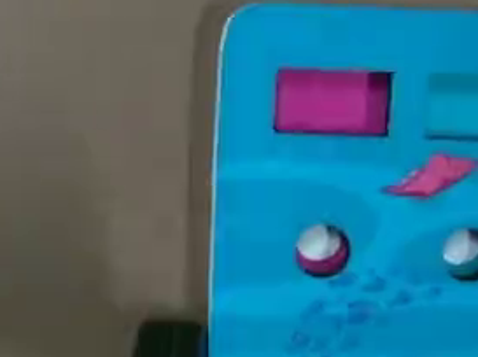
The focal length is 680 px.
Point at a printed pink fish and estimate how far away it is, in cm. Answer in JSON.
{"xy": [443, 168], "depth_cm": 14.3}
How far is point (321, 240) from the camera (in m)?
0.146
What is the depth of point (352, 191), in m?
0.143
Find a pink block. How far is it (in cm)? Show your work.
Position in the image: (316, 102)
Opposite edges: (275, 100), (387, 104)
Span in pixels = √((387 - 275)² + (104 - 100)²) = 112 px
Real span ≈ 2.4 cm
Distance = focal length × real span / span in pixels = 680 × 2.4 / 112 = 14.6 cm
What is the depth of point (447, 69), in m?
0.140
